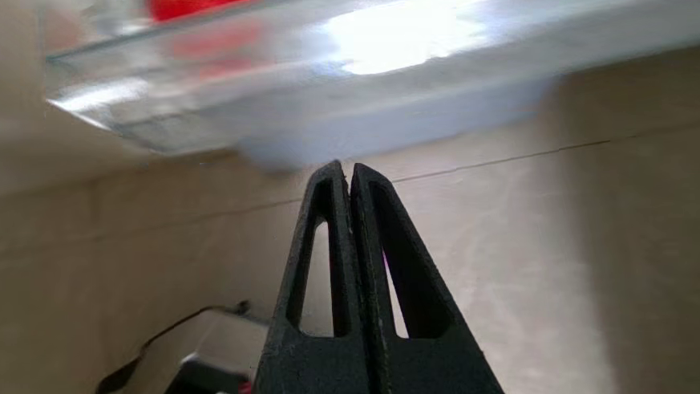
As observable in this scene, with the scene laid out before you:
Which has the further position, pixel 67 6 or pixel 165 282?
pixel 165 282

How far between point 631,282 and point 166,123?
1.11 m

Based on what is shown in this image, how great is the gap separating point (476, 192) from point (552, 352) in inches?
14.78

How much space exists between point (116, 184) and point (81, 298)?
0.30m

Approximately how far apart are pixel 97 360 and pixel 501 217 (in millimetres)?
1026

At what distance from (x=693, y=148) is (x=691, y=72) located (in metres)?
0.17

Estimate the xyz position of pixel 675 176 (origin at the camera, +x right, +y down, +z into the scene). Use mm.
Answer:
(697, -43, 1179)

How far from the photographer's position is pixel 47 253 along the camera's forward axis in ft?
4.20

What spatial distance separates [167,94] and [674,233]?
3.871 ft

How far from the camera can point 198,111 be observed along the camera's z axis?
0.33 meters

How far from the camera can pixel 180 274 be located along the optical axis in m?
1.24

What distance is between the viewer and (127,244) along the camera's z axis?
4.144 feet

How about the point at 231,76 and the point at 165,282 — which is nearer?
the point at 231,76

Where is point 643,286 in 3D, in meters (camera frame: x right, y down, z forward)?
(0.616, 0.190, 1.151)

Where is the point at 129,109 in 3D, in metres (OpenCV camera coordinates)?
(-0.136, -0.054, 0.310)

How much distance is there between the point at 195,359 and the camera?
38.02 inches

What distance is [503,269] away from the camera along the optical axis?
1180 millimetres

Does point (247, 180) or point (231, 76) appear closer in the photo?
point (231, 76)

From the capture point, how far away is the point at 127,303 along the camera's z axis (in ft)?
4.08

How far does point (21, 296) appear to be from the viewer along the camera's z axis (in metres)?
1.27

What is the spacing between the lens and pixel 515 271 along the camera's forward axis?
117.7 cm
